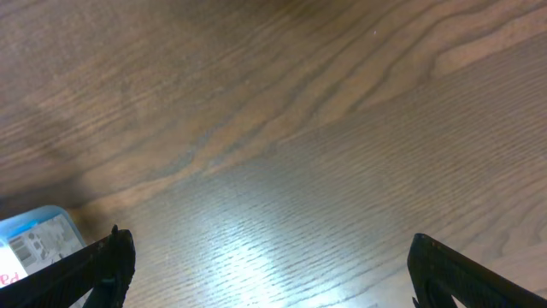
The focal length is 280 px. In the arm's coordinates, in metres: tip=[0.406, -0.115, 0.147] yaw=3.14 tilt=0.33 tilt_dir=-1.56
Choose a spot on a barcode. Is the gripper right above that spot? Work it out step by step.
Barcode: pixel (21, 251)
Where the gripper would land: (272, 174)
Error right in the image ≈ -0.188 m
Error up in the image ≈ -0.051 m
Image right, in the arm's axes = (cos(yaw), sin(yaw)) = (cos(3.14), sin(3.14)) = (-1.000, 0.002)
Image up, in the arm's axes = (-sin(yaw), cos(yaw)) = (-0.002, -1.000)
Move = error right · image right + error up · image up = -0.188 · (-1.000, 0.002) + (-0.051) · (-0.002, -1.000) = (0.188, 0.051) m
Target = tip + move = (0.406, -0.115) + (0.188, 0.051) = (0.594, -0.064) m
Length of the move = √(0.188² + 0.051²) = 0.195 m
Lined up (within 0.02 m)? 0.195 ≥ 0.02, so no
